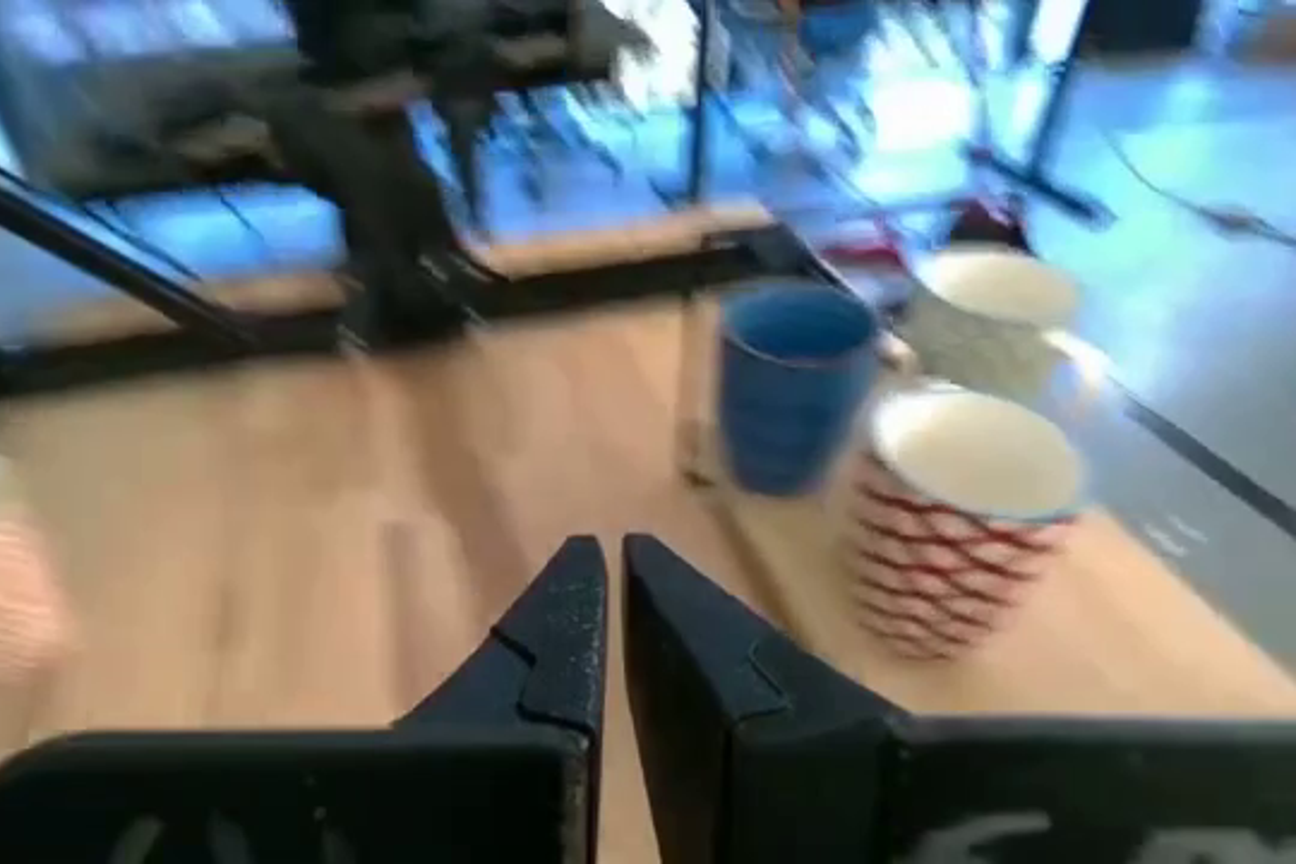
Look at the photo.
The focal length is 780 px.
> What's the actual width across the blue mug @ column 802, row 327? I need it in centimeters.
Around 7.4cm
> Which one is less deep in the scene, the white patterned mug @ column 990, row 339 or the red-patterned mug @ column 925, row 538?
The red-patterned mug
> how long the red-patterned mug @ column 925, row 538 in real life
I need it in centimeters.
Around 12.3cm
> What's the physical length of the blue mug @ column 802, row 327? I need it in centimeters.
Around 11.8cm
> Give me the depth of the blue mug @ column 802, row 327. I need it in centimeters.
Around 44.1cm
